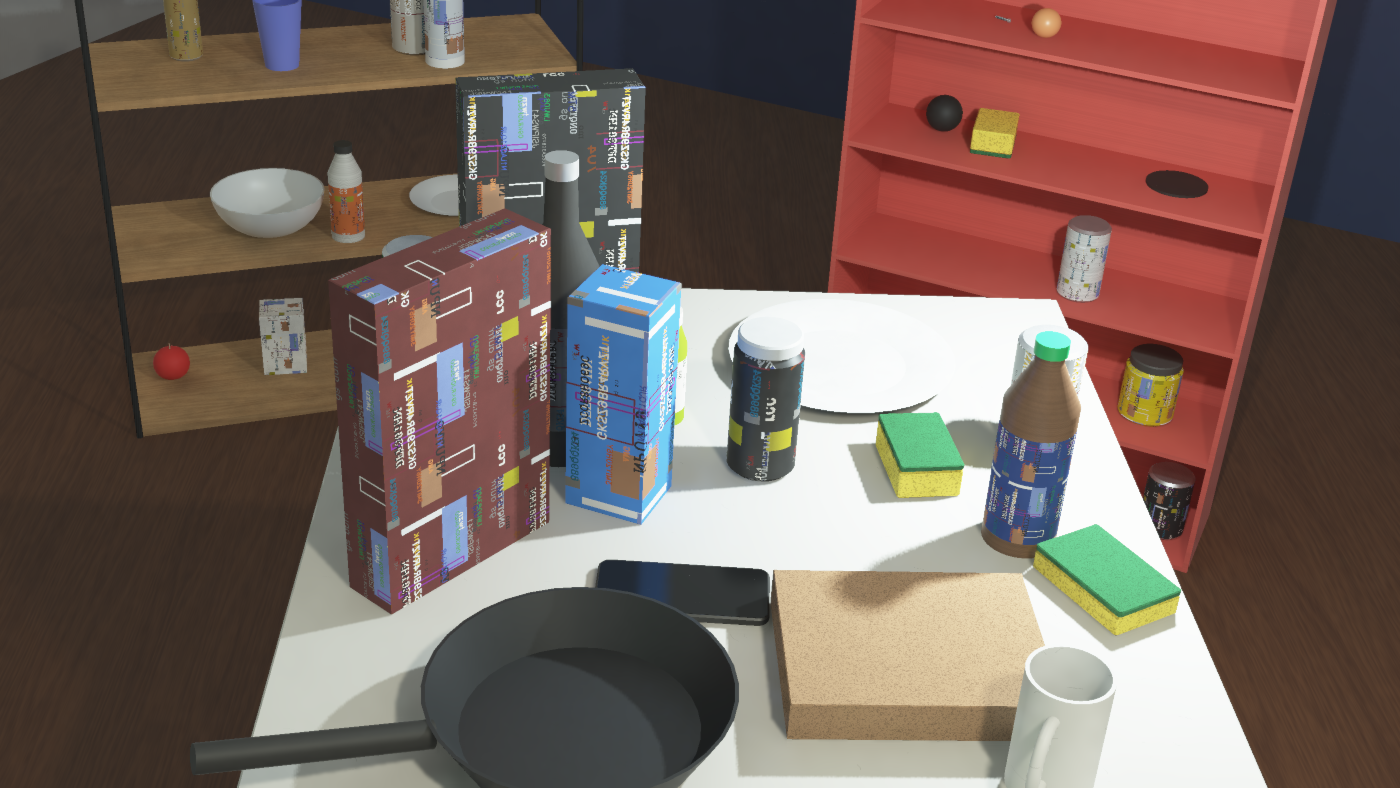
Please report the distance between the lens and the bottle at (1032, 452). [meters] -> The camera is 1.49 m from the bottle at (1032, 452).
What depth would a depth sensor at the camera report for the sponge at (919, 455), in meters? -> About 1.62 m from the camera.
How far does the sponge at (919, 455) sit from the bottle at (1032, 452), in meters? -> 0.15 m
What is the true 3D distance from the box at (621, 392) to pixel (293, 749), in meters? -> approx 0.44 m
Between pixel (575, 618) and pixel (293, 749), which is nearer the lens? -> Should be pixel (293, 749).
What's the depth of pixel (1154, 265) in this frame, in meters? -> It's about 2.75 m away.
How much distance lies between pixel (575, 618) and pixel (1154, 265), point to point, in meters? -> It's about 1.62 m.
